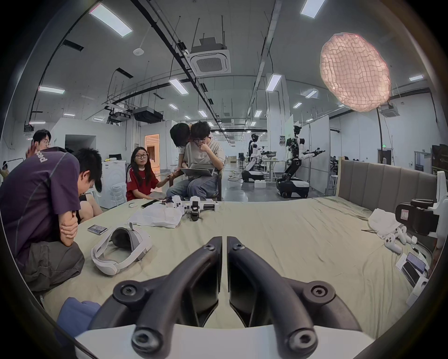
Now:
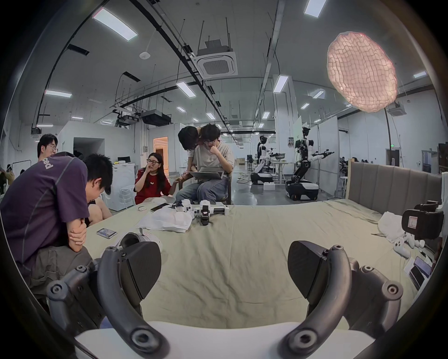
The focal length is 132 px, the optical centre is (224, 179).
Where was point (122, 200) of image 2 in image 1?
[113, 198]
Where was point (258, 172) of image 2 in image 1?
[249, 170]
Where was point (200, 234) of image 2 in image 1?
[190, 229]
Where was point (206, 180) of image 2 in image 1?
[196, 176]
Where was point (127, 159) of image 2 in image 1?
[118, 156]
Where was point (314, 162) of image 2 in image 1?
[305, 161]
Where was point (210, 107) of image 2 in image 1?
[203, 104]
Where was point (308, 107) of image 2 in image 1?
[300, 106]
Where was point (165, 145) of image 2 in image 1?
[157, 142]
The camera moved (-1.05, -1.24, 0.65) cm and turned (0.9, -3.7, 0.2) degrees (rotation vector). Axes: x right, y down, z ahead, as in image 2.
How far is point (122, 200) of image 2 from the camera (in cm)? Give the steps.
Match in image 1: (113, 198)
Lens distortion: too large to triangulate
Estimated depth ≈ 196.3 cm
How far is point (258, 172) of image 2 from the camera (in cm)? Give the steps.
Match in image 1: (249, 170)
Lens distortion: small
Without the rotation = (249, 170) rotated by (-0.9, 3.7, -0.2) degrees = (258, 172)
Disparity in x = 258 - 258 = 0 px, too small to triangulate
Estimated depth ≈ 427.4 cm
